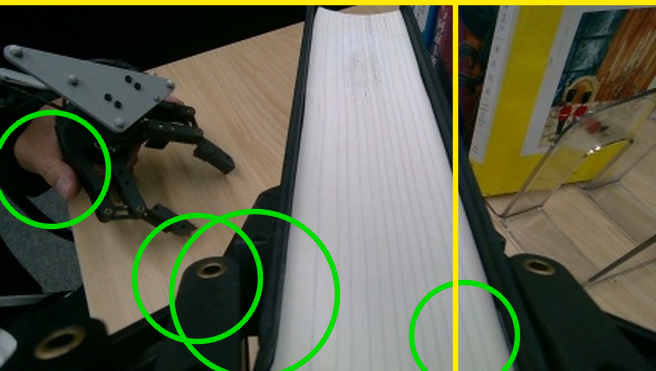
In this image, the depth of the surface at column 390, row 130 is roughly 3.9 inches.
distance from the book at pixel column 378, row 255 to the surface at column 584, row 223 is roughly 12.9 inches
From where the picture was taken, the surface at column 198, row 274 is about 2.7 inches away.
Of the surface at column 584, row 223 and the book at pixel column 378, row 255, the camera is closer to the book at pixel column 378, row 255.
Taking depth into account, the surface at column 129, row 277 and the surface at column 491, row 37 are 14.0 inches apart.
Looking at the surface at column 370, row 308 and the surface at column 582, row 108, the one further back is the surface at column 582, row 108.
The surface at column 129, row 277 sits 11.0 inches from the camera.
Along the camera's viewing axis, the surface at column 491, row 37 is 10.6 inches out.
